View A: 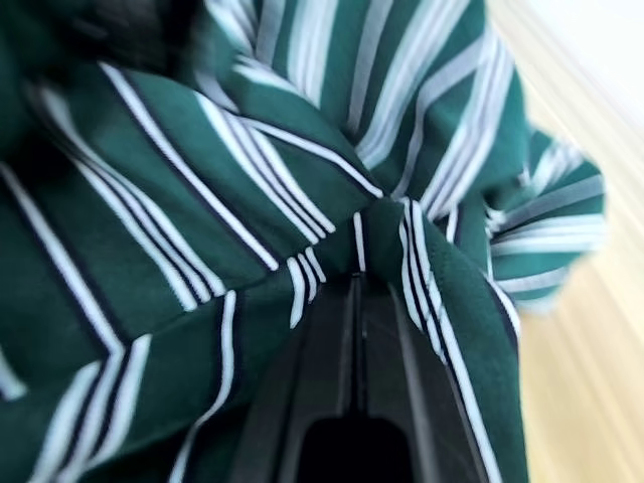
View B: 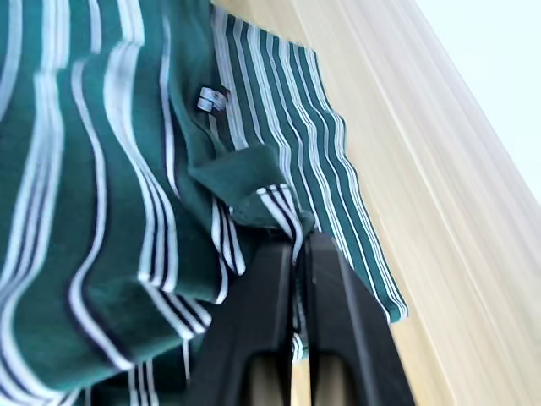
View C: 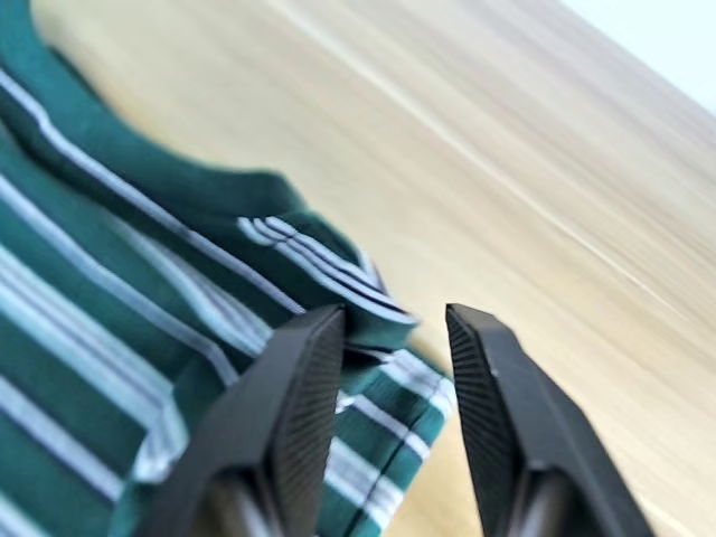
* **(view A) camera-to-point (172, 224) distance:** 82 millimetres
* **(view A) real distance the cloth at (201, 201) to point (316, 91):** 52 millimetres
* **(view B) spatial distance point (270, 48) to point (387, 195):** 200 millimetres
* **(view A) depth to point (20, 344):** 74 millimetres
